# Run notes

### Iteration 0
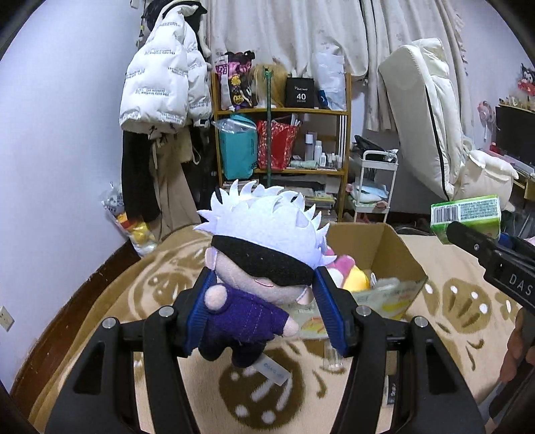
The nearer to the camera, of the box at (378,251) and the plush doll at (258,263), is the plush doll.
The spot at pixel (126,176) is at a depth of 0.823 metres.
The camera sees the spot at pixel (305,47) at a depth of 0.847 metres.

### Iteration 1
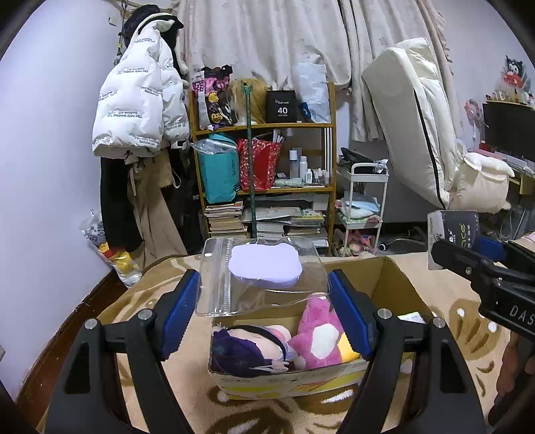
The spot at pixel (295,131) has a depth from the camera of 1.159 metres.
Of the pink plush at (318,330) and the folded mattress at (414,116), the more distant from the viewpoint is the folded mattress.
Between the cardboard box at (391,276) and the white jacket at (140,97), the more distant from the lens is the white jacket.

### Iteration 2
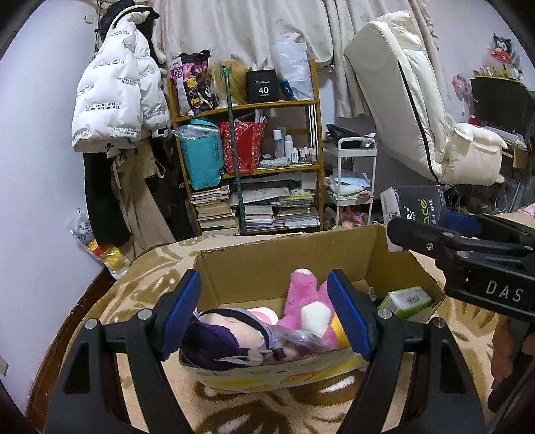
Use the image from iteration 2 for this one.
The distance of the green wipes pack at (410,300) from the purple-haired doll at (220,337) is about 0.159 metres.
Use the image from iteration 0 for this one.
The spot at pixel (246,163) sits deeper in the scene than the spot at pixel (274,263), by 0.912 metres.
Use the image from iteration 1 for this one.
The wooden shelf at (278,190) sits 1.012 metres from the camera.
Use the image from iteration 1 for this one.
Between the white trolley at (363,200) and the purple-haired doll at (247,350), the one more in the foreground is the purple-haired doll.
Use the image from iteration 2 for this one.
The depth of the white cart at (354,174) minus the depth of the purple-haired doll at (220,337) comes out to 0.879 metres.
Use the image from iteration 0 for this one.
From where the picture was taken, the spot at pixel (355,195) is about 0.968 metres away.
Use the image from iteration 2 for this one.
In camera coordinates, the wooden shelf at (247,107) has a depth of 0.842 metres.
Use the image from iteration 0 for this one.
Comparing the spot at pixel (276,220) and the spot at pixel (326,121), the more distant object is the spot at pixel (326,121).
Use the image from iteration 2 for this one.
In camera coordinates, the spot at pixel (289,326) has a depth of 0.182 metres.
